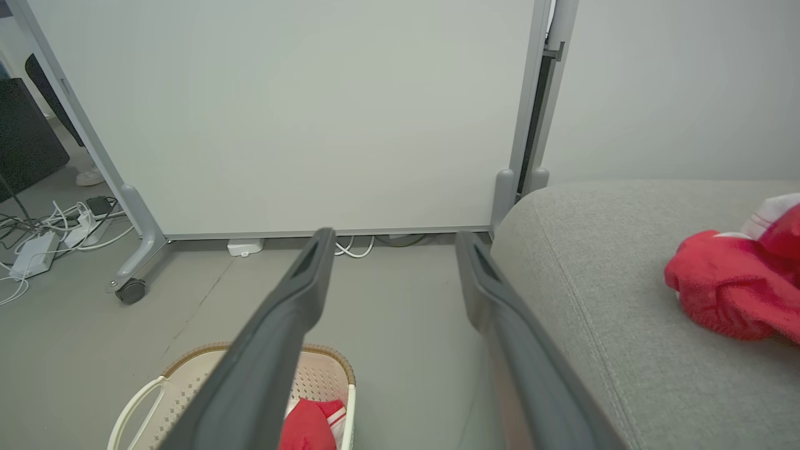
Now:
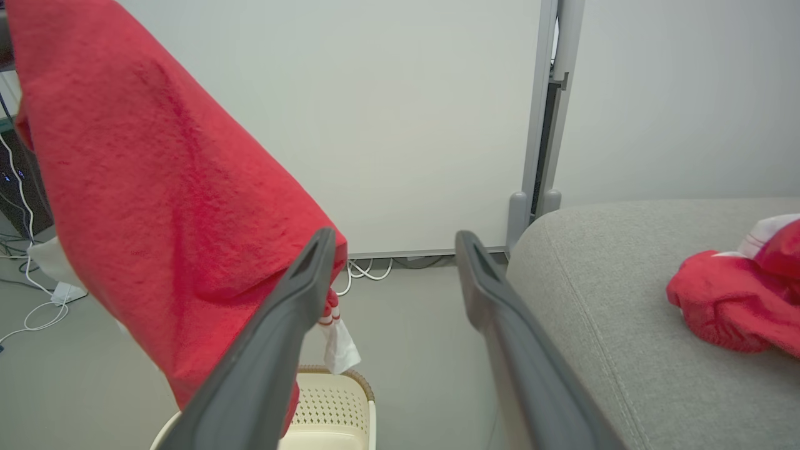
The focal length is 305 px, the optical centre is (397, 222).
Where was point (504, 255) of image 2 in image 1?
[488, 234]
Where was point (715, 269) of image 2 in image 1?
[718, 250]
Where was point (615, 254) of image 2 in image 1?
[607, 233]
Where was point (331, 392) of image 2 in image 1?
[306, 370]
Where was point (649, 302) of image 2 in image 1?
[643, 284]
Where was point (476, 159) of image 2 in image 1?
[464, 133]
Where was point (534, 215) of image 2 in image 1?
[520, 194]
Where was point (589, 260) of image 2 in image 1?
[579, 239]
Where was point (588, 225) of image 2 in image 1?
[579, 202]
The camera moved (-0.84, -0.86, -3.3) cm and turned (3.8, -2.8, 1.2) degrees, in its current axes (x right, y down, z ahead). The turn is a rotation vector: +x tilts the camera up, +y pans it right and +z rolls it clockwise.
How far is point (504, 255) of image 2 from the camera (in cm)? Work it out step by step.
Match in image 1: (488, 234)
Lens distortion: small
With the camera's turn undone = (488, 234) rotated by (-3.8, 2.8, -1.2) degrees = (505, 253)
Parallax in y = 253 - 255 = -2 px, too small to triangulate
Depth ≈ 85.4 cm
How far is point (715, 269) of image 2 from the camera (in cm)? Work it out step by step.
Match in image 1: (718, 250)
Lens distortion: too large to triangulate
Depth ≈ 23.4 cm
